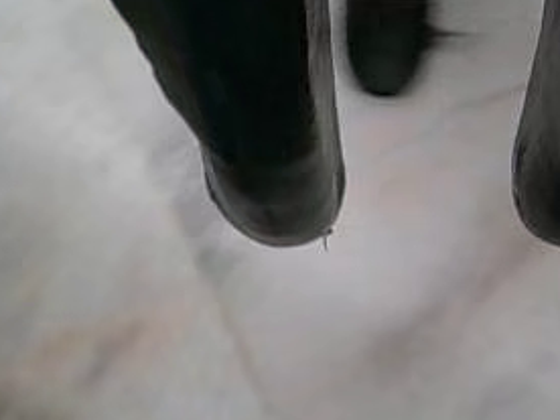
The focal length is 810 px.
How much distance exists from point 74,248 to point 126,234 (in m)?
0.042

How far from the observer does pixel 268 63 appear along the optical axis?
66 mm

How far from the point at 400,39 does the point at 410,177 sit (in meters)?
0.105

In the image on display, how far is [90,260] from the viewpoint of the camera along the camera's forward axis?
0.660 metres

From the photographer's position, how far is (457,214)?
62.9cm

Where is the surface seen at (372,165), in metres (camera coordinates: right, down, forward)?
(0.073, -0.035, 0.636)

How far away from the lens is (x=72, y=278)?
2.170 ft

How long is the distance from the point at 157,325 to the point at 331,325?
0.137m

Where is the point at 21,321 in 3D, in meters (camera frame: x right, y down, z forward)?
(-0.199, 0.089, 0.666)

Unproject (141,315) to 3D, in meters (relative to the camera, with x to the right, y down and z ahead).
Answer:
(-0.107, 0.084, 0.657)

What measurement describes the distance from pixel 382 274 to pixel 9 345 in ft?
0.978

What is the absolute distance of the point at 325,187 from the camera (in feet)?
0.296

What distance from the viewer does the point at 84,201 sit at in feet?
2.163

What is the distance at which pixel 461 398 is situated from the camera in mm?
632

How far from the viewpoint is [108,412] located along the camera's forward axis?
2.166ft

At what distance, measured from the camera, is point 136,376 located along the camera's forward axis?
2.157ft

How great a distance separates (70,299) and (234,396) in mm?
148

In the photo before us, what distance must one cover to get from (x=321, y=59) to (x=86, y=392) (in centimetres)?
62.7
